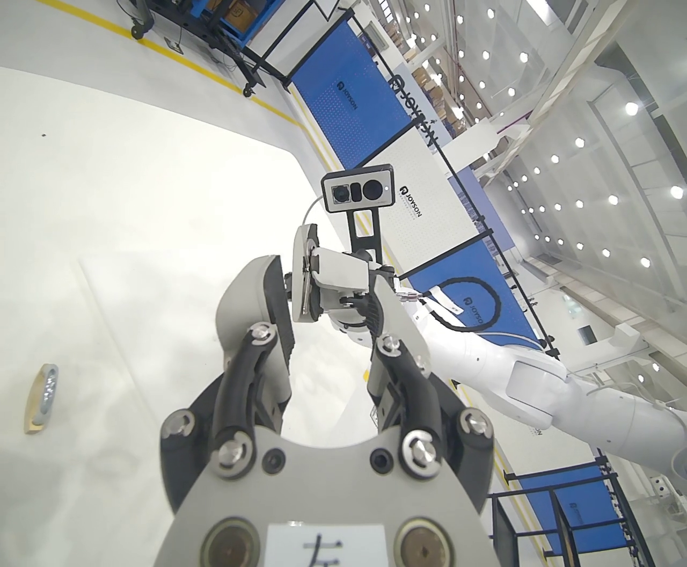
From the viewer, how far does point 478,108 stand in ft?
17.24

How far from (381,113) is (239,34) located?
5.305 ft

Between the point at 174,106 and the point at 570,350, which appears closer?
the point at 174,106

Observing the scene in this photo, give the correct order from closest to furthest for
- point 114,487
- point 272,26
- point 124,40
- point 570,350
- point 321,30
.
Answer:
point 114,487 < point 124,40 < point 272,26 < point 321,30 < point 570,350

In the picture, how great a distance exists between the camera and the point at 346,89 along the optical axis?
2.95 meters

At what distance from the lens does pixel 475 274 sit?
293.0 cm

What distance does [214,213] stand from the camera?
0.40 metres

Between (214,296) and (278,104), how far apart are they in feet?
10.47

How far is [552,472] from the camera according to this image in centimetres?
308.8

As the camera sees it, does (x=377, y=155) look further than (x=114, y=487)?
Yes

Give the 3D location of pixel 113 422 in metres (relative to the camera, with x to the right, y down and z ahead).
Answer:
(-0.189, 0.119, 0.207)

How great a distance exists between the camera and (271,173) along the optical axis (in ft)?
1.97

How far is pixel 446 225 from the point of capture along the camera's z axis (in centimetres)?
291.0

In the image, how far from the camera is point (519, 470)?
11.309 feet

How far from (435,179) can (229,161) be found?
2849 millimetres

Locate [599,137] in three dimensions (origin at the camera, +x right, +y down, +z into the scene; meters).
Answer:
(3.973, -2.191, 3.462)

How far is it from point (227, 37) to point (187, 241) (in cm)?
269.9
